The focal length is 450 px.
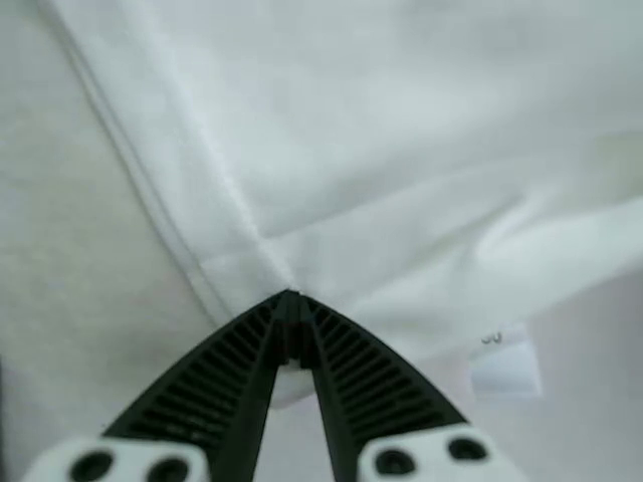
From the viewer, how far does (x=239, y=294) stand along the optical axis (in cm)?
12.8

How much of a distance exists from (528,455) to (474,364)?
34 millimetres

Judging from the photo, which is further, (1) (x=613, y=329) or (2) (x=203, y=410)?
(1) (x=613, y=329)

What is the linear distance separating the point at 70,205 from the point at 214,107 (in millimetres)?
46

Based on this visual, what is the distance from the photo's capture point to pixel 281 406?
0.136m

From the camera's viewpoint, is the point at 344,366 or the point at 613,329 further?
the point at 613,329

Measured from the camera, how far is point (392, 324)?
13.5 cm

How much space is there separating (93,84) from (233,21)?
0.037 meters

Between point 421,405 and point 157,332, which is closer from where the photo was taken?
point 421,405

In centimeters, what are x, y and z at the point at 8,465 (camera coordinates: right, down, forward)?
(-10.2, 7.3, 14.6)

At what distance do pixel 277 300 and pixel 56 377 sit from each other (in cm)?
7.2

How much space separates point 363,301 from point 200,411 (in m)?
0.064

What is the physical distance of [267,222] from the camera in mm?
127

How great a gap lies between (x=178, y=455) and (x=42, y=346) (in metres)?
0.088

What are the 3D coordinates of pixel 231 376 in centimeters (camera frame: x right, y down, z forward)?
(-1.9, 2.8, 9.4)

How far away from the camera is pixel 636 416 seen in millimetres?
126

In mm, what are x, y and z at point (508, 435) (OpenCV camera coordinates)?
(54, 56, 130)

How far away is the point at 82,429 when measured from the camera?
14.0 cm

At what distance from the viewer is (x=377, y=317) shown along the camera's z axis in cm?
13.5

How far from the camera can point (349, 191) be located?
126 millimetres

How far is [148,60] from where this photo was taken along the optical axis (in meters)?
0.112
